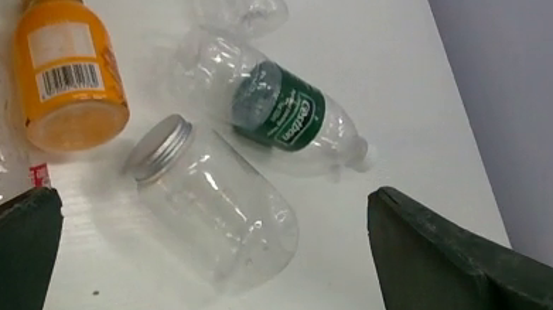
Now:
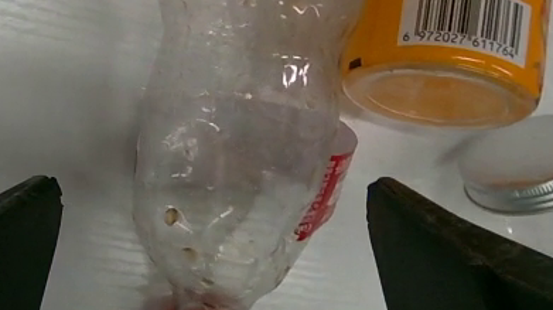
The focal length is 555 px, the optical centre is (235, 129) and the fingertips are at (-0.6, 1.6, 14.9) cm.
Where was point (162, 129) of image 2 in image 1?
out of view
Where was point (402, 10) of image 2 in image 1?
[37, 86]
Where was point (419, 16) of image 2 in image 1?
[45, 85]
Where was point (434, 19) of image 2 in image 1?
[53, 83]
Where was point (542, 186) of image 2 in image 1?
[157, 151]
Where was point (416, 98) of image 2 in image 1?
[78, 131]
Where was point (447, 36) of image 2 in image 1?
[61, 88]
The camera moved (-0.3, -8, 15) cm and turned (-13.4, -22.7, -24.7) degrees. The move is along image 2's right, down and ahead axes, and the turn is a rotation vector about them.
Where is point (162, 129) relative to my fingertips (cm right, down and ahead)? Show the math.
Match in image 1: out of view, so can't triangulate
Depth ≈ 15.9 cm
Right of the camera = (x - centre x) * depth / focal length = (162 - 235) * 15.9 / 555 = -2.1 cm
Down from the camera = (y - centre y) * depth / focal length = (129 - 129) * 15.9 / 555 = 0.0 cm
Offset = (right, down, depth) - fingertips = (-2.1, 0.0, 15.9) - (-0.6, 1.6, 14.9) = (-1.5, -1.6, 1.0) cm
Between the fingers? no
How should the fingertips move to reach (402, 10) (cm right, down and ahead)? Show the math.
Match in image 1: (37, 86)
Lens distortion: small
Corrected for the turn = (37, 86) rotated by (13.4, 22.7, 24.7) degrees = (319, -75)
Parallax in y = -75 - 10 = -85 px
Pixels from centre = -75 - 129 = -204 px
Depth = (focal length * move down - pixels from centre * move ahead) / parallax = (555 * (-8) - (-204) * 15) / (-85) = (-4440 - (-3060)) / (-85) = -1380 / (-85) = 16.2 cm
Right of the camera = (x - centre x) * depth / focal length = (402 - 235) * 16.2 / 555 = 4.9 cm
Down from the camera = (y - centre y) * depth / focal length = (10 - 129) * 16.2 / 555 = -3.5 cm
Offset = (right, down, depth) - fingertips = (4.9, -3.5, 16.2) - (-0.6, 1.6, 14.9) = (5.5, -5.1, 1.3) cm
Between the fingers? no
